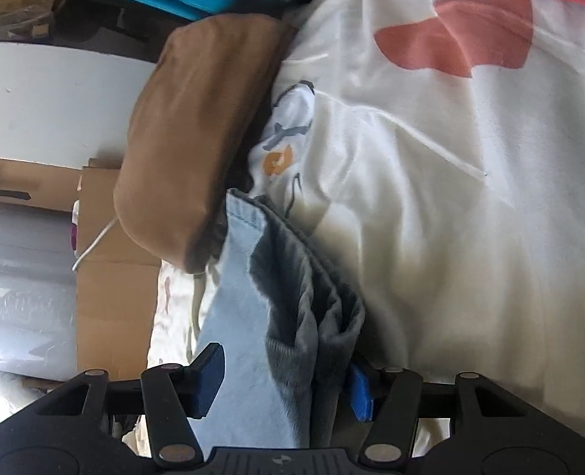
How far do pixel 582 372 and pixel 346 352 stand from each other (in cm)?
8.2

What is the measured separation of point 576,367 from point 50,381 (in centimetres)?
130.9

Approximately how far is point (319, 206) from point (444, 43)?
0.127m

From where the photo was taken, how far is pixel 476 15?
105 millimetres

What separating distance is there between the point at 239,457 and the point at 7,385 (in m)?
1.291

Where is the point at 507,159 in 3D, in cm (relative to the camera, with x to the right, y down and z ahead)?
(7.0, -2.7, 9.8)

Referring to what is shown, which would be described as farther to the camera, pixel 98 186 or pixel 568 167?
pixel 98 186

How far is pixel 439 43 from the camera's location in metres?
0.136

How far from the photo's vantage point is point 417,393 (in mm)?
77

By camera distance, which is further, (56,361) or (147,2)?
(56,361)

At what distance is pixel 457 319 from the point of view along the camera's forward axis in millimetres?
118

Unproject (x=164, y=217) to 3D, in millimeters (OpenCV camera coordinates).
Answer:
(-136, -23, 359)

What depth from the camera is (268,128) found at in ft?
1.035

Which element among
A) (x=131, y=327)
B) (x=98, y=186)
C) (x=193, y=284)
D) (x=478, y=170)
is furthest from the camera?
(x=131, y=327)

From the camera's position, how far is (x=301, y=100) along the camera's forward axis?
27.9cm

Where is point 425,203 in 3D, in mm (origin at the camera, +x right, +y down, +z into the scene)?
(55, -15, 139)

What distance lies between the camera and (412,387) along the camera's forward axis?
3.16 inches

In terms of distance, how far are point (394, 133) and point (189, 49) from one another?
30.8 cm

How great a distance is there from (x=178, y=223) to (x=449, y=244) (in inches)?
11.12

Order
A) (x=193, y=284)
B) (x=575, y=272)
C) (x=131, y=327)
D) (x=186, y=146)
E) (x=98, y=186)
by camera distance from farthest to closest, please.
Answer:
(x=131, y=327)
(x=98, y=186)
(x=193, y=284)
(x=186, y=146)
(x=575, y=272)

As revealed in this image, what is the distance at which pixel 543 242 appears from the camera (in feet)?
0.278

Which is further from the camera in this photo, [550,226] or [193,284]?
[193,284]

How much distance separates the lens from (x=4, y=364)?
0.827m
